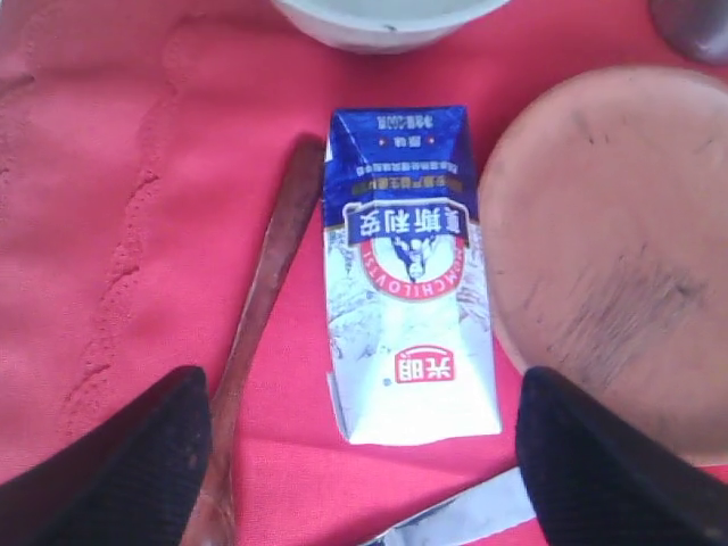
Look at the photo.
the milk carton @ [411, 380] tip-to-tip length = 101 millimetres.
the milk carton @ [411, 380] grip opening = 50 millimetres.
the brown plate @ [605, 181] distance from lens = 221 millimetres.
